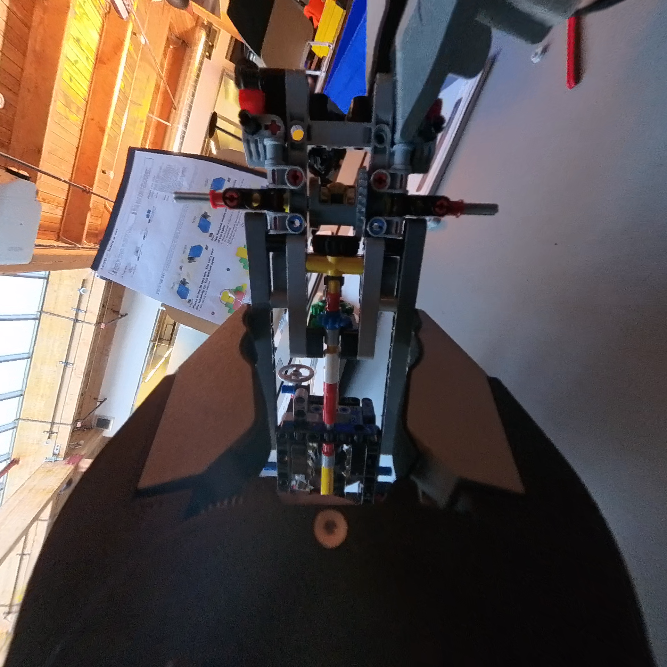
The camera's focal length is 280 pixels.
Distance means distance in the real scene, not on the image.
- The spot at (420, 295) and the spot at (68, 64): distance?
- 579.3 cm
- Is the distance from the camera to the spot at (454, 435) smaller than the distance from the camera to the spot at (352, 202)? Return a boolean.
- True
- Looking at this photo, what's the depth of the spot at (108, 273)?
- 60.4 cm
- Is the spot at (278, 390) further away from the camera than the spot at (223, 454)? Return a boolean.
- True
